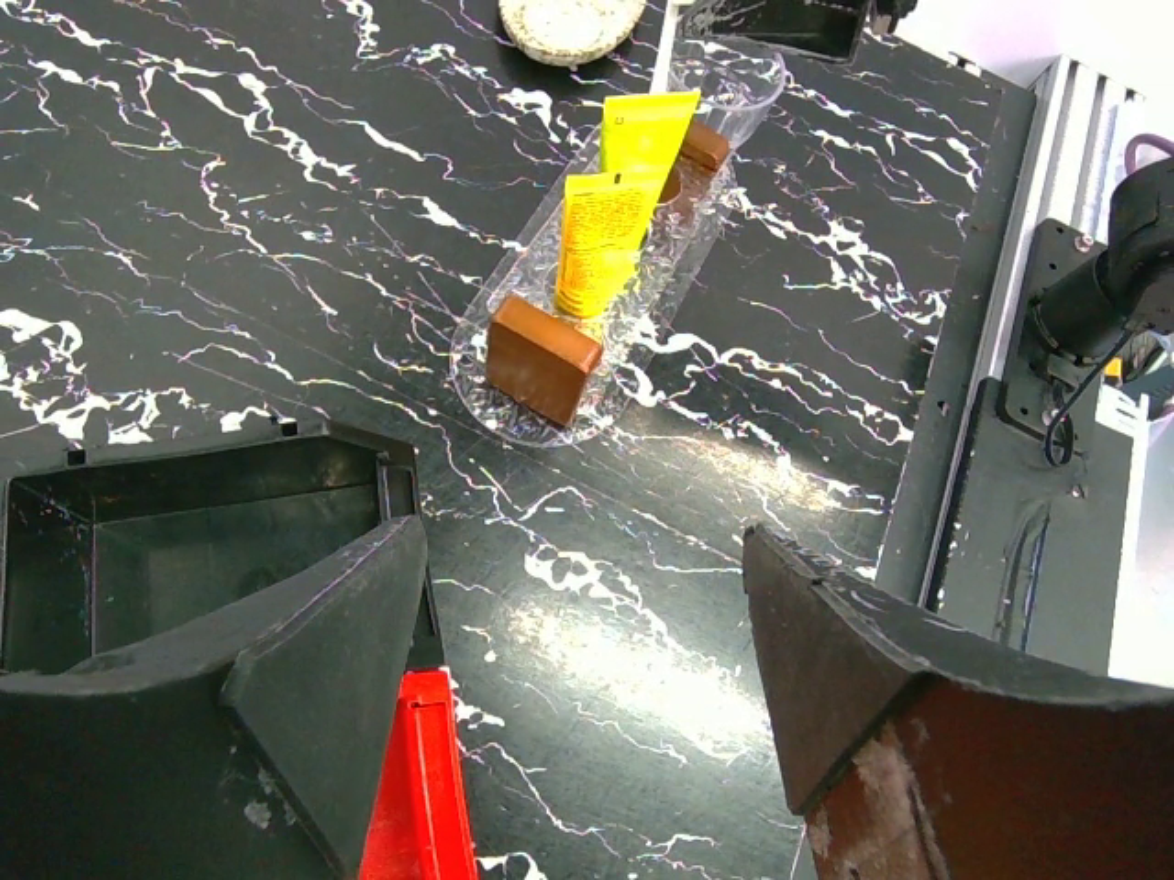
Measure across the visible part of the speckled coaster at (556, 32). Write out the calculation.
True size ≈ 9.5 cm
Edge pixels: (509, 33), (628, 33)
Apparent size = 628 − 509 = 119 px
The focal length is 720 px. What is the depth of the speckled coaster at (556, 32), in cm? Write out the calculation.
Distance = focal length × true size ÷ apparent size = 720 × 9.5 ÷ 119 = 57.5 cm
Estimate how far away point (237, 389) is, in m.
0.415
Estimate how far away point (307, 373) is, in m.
0.426
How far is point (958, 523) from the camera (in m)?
0.471
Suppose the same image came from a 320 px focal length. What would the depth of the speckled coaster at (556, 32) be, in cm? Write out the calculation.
Distance = focal length × true size ÷ apparent size = 320 × 9.5 ÷ 119 = 25.5 cm
